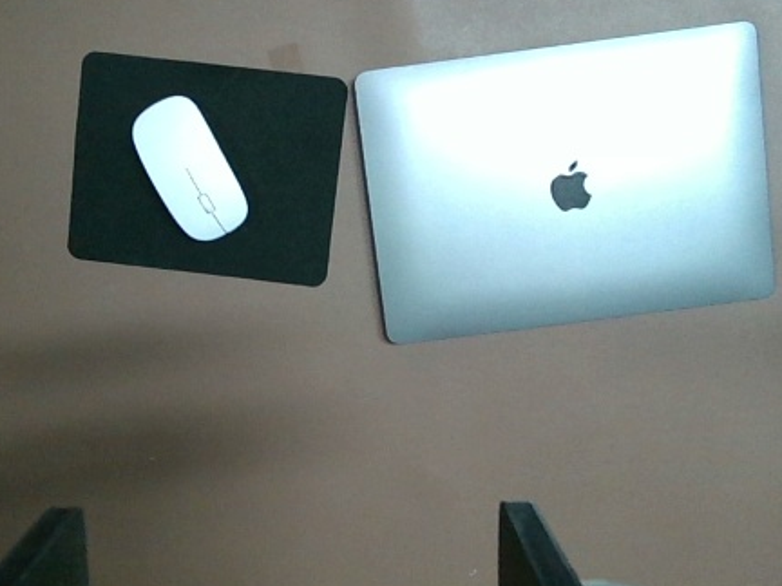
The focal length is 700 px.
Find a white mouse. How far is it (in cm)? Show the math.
Position in the image: (180, 152)
Opposite edges: (153, 103), (224, 236)
Span in the image = √((224 - 153)² + (236 - 103)²) = 151 px
Actual span ≈ 11.2 cm
Distance from the camera = focal length × actual span / span in the image = 700 × 11.2 / 151 = 51.9 cm
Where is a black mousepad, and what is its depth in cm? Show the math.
Position in the image: (276, 122)
Opposite edges: (74, 154), (335, 183)
Span in the image = √((335 - 74)² + (183 - 154)²) = 263 px
Actual span ≈ 20.4 cm
Distance from the camera = focal length × actual span / span in the image = 700 × 20.4 / 263 = 54.3 cm
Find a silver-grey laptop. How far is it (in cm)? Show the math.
Position in the image: (565, 183)
Opposite edges: (369, 209), (764, 158)
Span in the image = √((764 - 369)² + (209 - 158)²) = 398 px
Actual span ≈ 30.2 cm
Distance from the camera = focal length × actual span / span in the image = 700 × 30.2 / 398 = 53.1 cm
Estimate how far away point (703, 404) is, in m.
0.552
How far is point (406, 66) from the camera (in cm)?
53.2
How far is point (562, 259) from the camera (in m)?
0.538
